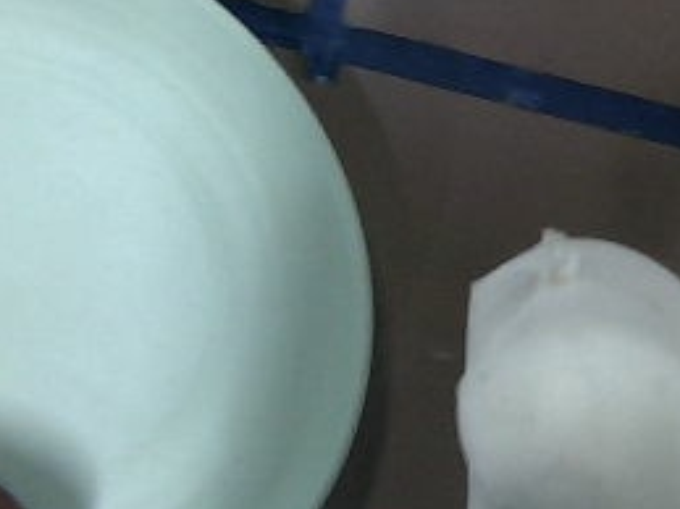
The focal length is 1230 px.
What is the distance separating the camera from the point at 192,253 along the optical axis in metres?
0.322

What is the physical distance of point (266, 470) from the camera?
0.330m

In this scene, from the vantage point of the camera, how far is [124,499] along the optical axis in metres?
0.347

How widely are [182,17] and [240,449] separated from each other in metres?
0.114

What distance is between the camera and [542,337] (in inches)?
6.33

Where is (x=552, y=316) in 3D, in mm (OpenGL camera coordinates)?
(28, -8, -162)

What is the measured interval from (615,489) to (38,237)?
0.210m

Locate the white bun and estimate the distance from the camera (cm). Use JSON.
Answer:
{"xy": [594, 394], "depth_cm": 15.5}

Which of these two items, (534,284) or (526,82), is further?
(526,82)

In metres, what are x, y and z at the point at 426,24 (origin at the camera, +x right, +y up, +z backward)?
(0.021, 0.056, -0.299)

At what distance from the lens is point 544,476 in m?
0.154

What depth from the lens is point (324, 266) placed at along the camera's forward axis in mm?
312

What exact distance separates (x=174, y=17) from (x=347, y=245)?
69mm

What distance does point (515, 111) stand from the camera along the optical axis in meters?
0.302

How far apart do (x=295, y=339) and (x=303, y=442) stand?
2.6cm

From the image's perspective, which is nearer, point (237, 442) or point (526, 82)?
point (526, 82)

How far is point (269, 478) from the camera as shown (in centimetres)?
32.9

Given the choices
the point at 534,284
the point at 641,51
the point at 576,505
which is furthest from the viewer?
the point at 641,51
